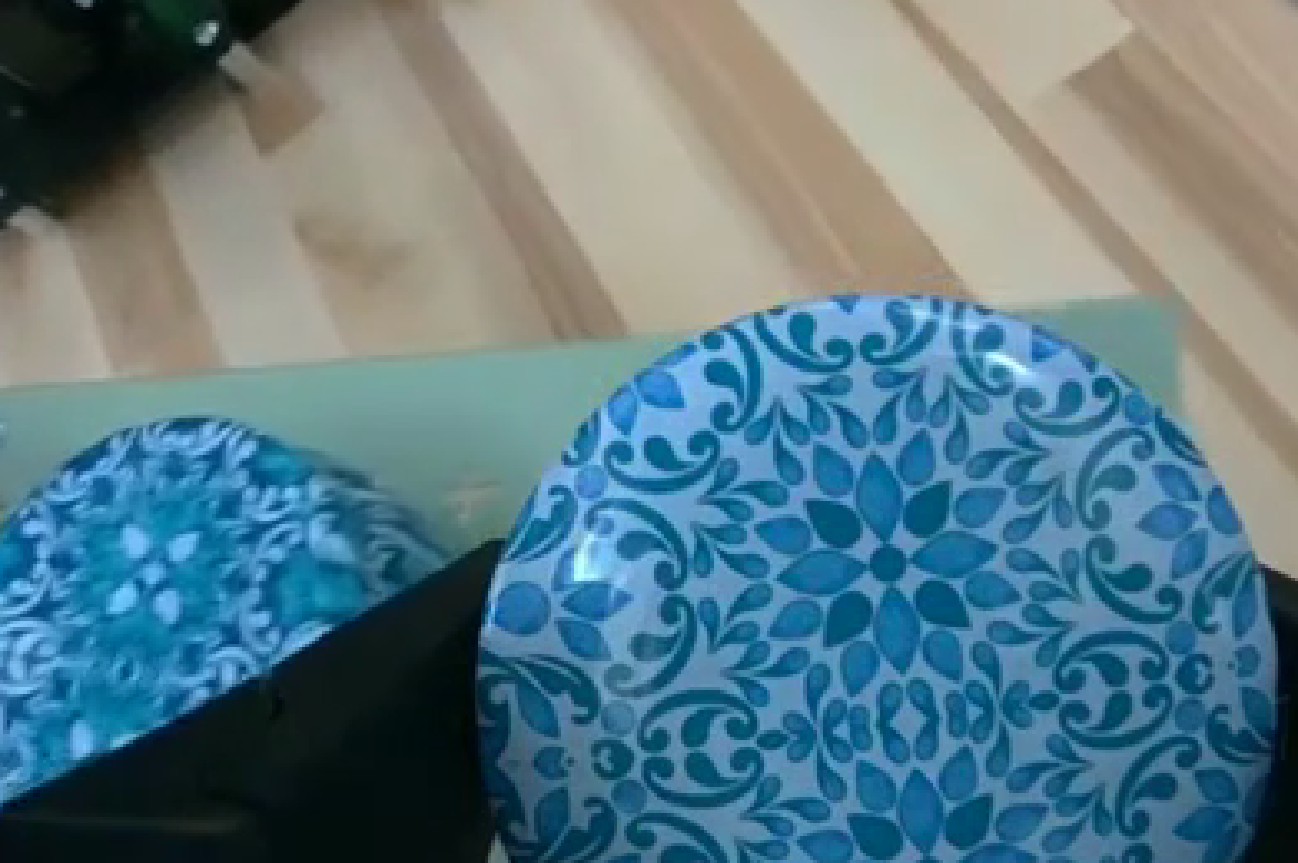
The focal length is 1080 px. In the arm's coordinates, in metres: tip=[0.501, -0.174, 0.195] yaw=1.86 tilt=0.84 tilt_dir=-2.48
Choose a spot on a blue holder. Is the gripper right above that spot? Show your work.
Blue holder: at (881, 536)
Going straight down, the gripper lands at: (853, 598)
Offset right in the picture: about 0.011 m
Offset up in the picture: about -0.002 m
Picture right, in the arm's axes = (cos(yaw), sin(yaw)) = (cos(1.86), sin(1.86)) = (-0.285, 0.958)
Picture up, in the arm's axes = (-sin(yaw), cos(yaw)) = (-0.958, -0.285)
Move = offset right * picture right + offset up * picture up = 0.011 * (-0.285, 0.958) + (-0.002) * (-0.958, -0.285) = (-0.001, 0.011) m
Target = tip + move = (0.501, -0.174) + (-0.001, 0.011) = (0.500, -0.163) m
Length of the move = sqrt((-0.001)^2 + 0.011^2) = 0.011 m
Lined up (within 0.02 m)? 0.011 < 0.02, so yes
